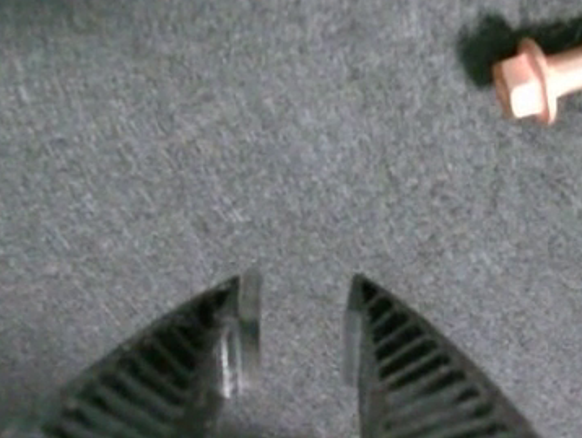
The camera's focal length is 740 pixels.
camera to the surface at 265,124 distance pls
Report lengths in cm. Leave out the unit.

18.1

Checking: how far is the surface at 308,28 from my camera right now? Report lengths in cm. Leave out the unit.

16.7

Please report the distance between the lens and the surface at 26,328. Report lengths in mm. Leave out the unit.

223

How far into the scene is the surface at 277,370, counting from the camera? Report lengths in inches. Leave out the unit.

9.2

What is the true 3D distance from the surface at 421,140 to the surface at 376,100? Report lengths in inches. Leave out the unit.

0.7

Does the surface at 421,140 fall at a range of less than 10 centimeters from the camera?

no

